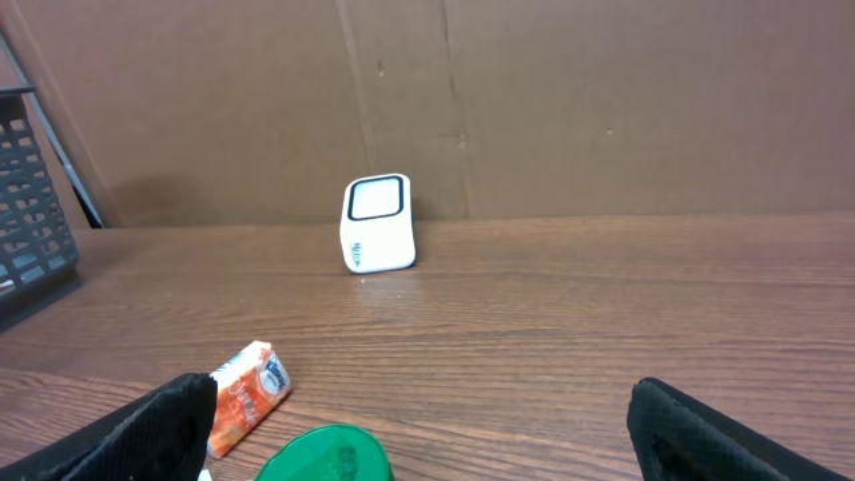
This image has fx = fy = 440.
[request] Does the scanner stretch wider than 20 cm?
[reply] no
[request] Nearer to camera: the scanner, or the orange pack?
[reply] Should be the orange pack.
